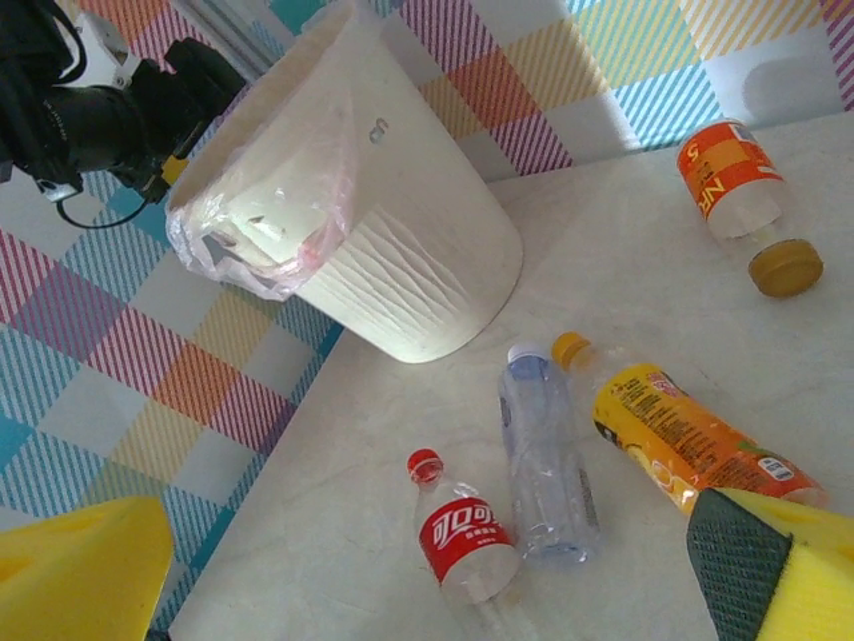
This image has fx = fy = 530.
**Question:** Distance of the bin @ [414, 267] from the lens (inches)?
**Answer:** Approx. 19.6 in.

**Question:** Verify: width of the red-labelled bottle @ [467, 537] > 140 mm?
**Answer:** No.

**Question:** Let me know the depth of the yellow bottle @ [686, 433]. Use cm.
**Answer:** Approx. 30.6 cm.

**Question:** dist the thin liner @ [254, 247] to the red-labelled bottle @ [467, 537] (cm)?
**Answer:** Approx. 29.7 cm.

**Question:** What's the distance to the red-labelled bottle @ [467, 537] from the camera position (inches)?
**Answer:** Approx. 14.4 in.

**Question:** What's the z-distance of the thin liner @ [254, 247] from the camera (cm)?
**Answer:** Approx. 46.2 cm.

